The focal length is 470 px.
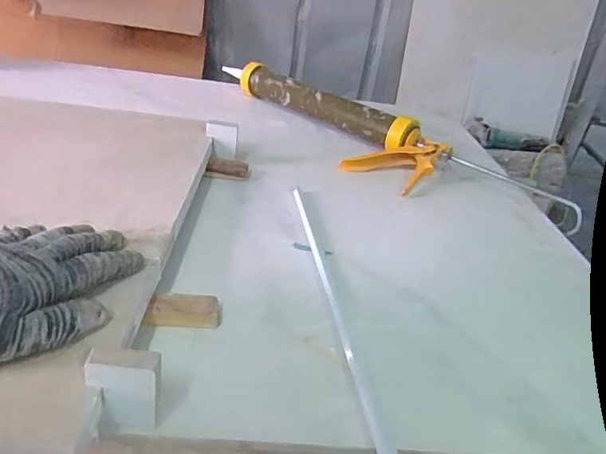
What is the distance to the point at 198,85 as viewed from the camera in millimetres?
982

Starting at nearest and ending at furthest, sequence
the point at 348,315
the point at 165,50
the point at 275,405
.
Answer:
the point at 275,405 → the point at 348,315 → the point at 165,50

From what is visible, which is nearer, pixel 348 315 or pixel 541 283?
pixel 348 315

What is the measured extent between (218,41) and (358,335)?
1.382 meters

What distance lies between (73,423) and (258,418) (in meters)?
0.116

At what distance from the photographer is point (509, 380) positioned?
38.3 cm

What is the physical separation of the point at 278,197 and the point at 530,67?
3.849ft

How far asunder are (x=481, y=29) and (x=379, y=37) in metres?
0.303

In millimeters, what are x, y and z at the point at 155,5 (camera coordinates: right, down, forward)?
(-374, -563, 1206)

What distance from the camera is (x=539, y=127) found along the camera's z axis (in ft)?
4.916

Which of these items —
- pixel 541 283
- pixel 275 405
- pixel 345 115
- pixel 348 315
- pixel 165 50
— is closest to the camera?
pixel 275 405

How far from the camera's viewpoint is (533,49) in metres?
1.398

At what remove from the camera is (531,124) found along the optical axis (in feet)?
4.917

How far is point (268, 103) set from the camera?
900 mm

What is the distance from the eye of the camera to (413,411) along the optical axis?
34.1cm

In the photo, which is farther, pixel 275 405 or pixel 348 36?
pixel 348 36

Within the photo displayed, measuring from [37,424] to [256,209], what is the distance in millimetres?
347

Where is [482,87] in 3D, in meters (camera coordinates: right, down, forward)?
(0.559, -0.435, 1.474)

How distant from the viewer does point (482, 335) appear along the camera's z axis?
1.395 feet

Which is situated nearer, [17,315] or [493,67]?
[17,315]

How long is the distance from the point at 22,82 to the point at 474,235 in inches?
32.47

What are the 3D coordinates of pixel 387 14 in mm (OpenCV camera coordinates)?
(265, -664, 1482)

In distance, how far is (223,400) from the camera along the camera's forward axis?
1.091ft
